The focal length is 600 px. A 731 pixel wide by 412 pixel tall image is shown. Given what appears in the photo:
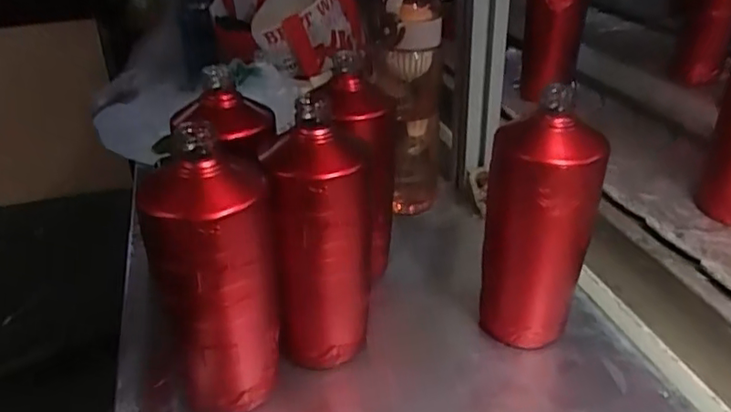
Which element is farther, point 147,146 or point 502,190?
point 147,146

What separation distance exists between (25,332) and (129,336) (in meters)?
1.124

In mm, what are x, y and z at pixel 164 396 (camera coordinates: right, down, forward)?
(-150, 142, 449)

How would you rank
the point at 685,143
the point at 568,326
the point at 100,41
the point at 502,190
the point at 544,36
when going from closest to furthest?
1. the point at 502,190
2. the point at 568,326
3. the point at 685,143
4. the point at 544,36
5. the point at 100,41

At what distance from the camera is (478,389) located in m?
0.461

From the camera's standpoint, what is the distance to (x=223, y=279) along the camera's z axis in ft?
1.205

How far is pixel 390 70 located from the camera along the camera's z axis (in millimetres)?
632

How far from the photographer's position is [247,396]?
0.429 m

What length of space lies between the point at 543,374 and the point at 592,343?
59mm

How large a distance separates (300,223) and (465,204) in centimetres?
35.1

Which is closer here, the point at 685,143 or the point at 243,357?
the point at 243,357

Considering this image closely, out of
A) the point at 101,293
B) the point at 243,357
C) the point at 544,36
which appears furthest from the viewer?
the point at 101,293

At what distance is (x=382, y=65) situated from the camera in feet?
2.046

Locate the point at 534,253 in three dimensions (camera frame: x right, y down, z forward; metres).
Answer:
(0.127, 0.036, 0.452)

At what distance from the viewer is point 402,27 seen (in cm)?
58.1

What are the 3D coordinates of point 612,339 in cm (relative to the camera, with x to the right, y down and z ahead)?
(21.0, 11.3, 50.9)

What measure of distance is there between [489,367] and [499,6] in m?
0.364

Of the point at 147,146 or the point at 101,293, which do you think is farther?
the point at 101,293

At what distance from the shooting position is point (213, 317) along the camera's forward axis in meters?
0.386

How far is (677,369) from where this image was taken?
1.689 ft

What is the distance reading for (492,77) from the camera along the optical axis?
0.658 m

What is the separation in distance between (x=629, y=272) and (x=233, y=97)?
40.7 cm

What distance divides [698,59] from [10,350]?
154.8 centimetres
